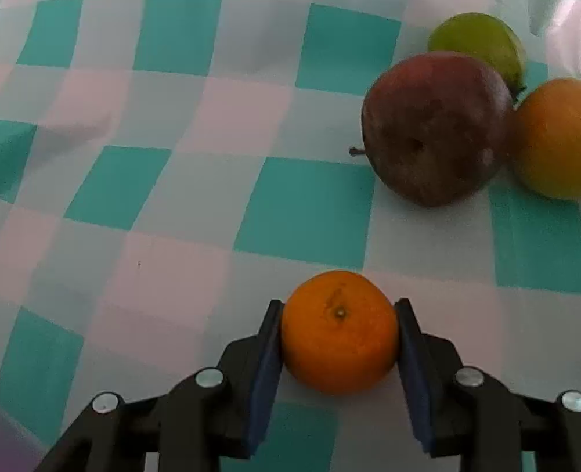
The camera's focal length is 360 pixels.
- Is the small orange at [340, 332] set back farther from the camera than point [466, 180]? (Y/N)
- N.
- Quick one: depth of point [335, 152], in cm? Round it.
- 17 cm.
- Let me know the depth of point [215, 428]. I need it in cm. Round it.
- 7 cm.
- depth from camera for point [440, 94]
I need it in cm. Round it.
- 11 cm.
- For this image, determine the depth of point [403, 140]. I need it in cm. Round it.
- 12 cm.
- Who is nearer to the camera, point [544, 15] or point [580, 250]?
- Point [580, 250].
